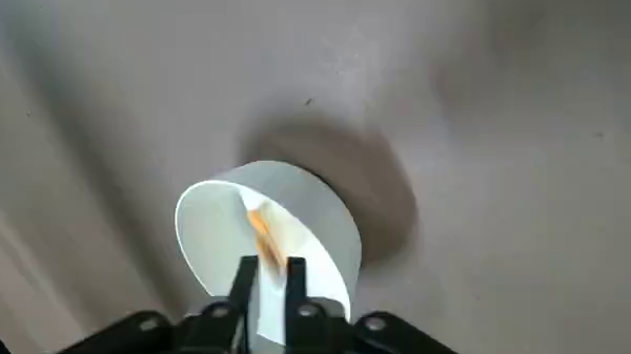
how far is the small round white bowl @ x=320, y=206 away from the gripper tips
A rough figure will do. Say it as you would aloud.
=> Six centimetres.
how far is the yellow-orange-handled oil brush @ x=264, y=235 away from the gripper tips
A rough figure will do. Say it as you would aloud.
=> Ten centimetres.
